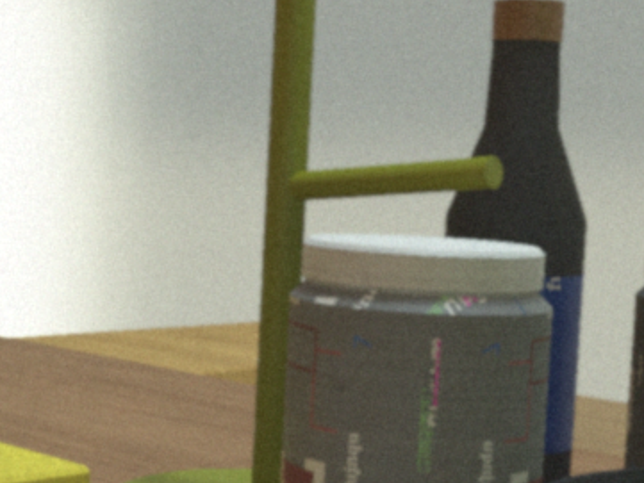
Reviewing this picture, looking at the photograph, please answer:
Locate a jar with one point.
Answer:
(412, 444)

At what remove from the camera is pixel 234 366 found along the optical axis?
5.874 feet

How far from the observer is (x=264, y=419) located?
66.1 centimetres

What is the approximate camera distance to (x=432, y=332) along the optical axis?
50.3 centimetres

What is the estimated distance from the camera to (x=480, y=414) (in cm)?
50.9

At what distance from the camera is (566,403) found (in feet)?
2.248

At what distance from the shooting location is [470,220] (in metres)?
0.679
